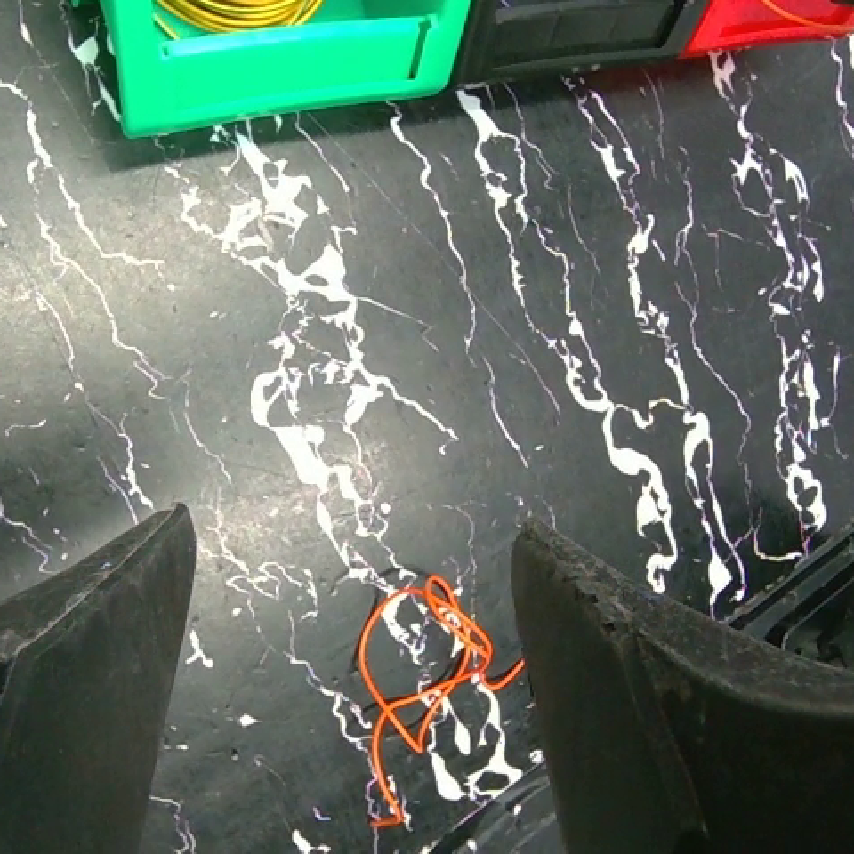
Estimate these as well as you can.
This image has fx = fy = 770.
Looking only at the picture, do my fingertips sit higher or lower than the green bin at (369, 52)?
lower
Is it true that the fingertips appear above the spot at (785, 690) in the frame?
yes
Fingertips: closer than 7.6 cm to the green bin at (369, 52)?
no
